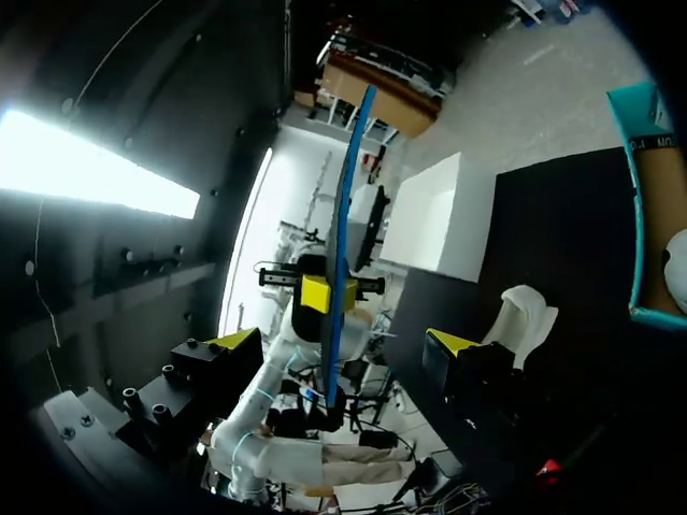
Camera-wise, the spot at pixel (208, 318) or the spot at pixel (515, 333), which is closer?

The spot at pixel (515, 333).

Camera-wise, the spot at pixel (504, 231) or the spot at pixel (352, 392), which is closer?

The spot at pixel (504, 231).

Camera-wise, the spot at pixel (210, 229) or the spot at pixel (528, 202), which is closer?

The spot at pixel (528, 202).

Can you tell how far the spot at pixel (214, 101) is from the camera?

8.6 feet.

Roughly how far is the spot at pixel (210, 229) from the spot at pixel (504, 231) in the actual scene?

17.7 feet.

